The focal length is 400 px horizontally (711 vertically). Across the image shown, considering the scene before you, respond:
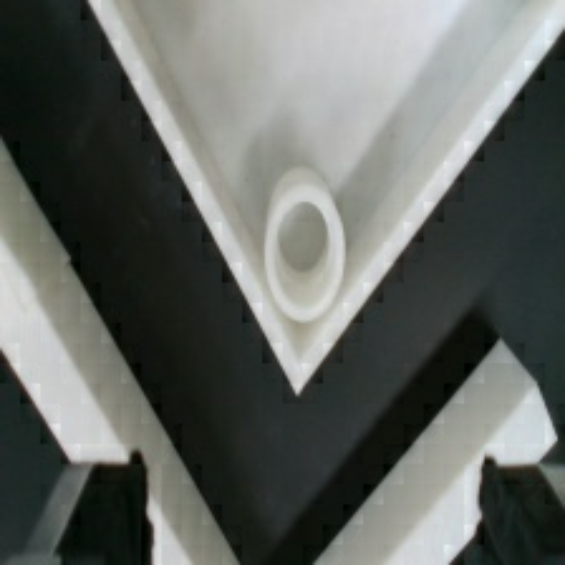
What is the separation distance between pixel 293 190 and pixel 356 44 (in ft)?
0.164

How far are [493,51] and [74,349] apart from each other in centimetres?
19.1

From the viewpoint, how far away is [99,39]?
16.7 centimetres

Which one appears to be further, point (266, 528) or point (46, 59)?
point (266, 528)

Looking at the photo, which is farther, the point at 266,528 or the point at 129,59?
the point at 266,528

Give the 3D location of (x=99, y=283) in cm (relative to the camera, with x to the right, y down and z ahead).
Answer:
(-8.6, 0.1, 18.5)

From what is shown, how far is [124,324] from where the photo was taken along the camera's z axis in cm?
18.8

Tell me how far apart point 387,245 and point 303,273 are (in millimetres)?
43

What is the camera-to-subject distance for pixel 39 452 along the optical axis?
20.1cm

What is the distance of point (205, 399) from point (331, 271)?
76 millimetres

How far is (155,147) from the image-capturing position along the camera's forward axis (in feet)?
0.577

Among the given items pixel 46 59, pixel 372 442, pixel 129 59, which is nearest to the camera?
pixel 129 59

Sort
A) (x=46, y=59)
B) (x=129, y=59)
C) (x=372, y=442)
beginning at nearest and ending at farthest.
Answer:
(x=129, y=59) < (x=46, y=59) < (x=372, y=442)

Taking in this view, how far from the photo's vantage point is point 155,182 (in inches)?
7.02

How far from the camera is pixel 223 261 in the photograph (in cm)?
18.6

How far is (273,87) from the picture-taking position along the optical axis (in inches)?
6.85

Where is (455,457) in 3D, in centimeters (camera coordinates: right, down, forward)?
(7.6, 4.6, 18.0)

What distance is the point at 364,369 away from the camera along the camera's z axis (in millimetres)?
198

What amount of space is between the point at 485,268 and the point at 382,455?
0.072 m

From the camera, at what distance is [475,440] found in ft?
0.584

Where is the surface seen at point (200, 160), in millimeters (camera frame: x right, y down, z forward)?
(-34, -26, 157)

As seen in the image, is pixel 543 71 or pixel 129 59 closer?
pixel 129 59

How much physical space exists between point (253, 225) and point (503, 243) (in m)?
0.119
